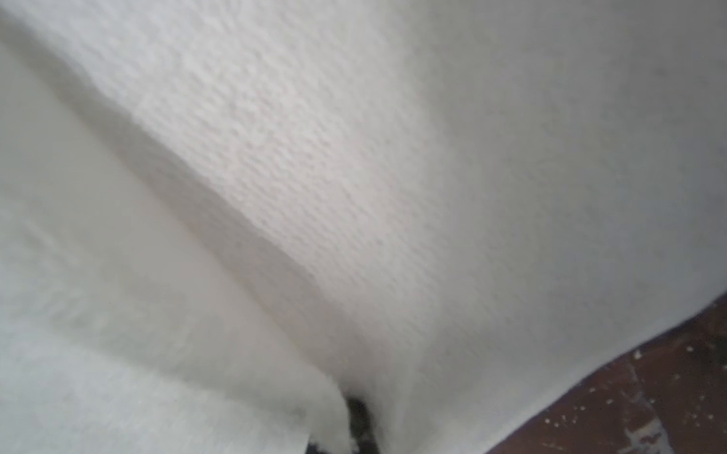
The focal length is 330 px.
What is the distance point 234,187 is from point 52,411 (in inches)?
2.68

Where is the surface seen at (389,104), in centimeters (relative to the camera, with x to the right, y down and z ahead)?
(0.4, -2.1, 6.1)

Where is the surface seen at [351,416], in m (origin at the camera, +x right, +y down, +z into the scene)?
(-0.003, 0.047, 0.087)

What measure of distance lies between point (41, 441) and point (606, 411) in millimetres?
180

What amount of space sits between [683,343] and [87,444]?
7.33 inches

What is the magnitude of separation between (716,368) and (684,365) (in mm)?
16

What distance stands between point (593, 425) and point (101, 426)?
167mm

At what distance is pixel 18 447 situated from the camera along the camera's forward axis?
0.238 ft

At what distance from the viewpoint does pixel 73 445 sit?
77 mm

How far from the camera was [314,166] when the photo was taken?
6.2 centimetres

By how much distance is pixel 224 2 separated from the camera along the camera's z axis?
4.8 centimetres

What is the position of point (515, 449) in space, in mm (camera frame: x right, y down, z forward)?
(58, 80, 131)

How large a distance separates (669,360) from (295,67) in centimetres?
15.5

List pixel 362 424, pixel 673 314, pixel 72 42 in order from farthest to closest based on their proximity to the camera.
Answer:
pixel 673 314, pixel 362 424, pixel 72 42

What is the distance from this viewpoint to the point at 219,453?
0.303ft

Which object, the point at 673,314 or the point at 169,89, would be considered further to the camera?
the point at 673,314

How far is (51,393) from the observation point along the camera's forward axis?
0.07 m

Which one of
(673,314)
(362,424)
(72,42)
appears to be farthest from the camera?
(673,314)

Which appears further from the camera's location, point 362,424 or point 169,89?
point 362,424

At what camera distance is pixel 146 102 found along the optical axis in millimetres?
51

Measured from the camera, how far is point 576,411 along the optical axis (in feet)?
0.42

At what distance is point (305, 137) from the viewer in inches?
2.31
